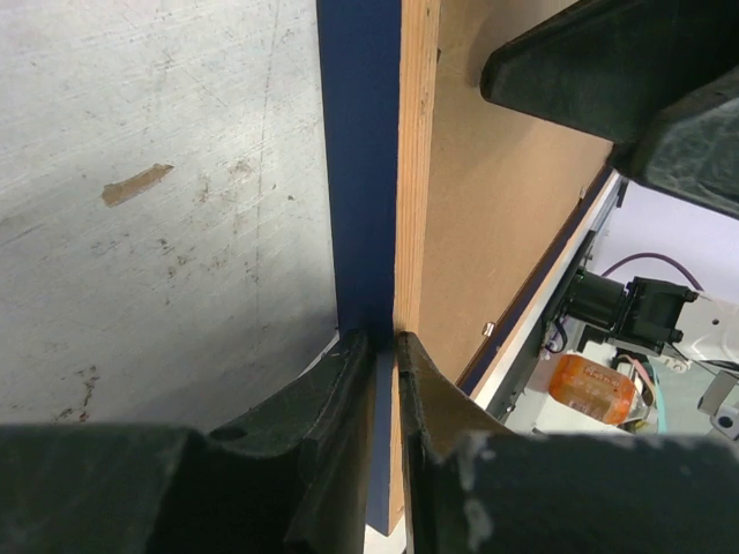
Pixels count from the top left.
Query: Of the two, pixel (x=568, y=302) and pixel (x=676, y=85), which one is farther back?
Result: pixel (x=568, y=302)
Query: Give me the range from the camera to pixel (x=101, y=317). Use metres. Just the number.
Result: 0.085
Query: Pixel (x=617, y=248) to pixel (x=636, y=59), how far, in metres? Just the number.
Result: 0.813
Query: Say the depth of pixel (x=636, y=59). Use metres. Just the number.
Result: 0.146
Query: At what distance from the camera does pixel (x=506, y=92) appear, in metres? Just the number.
Result: 0.143
Query: distance camera pixel (x=64, y=136)
Use metres. Just the number.
Result: 0.070
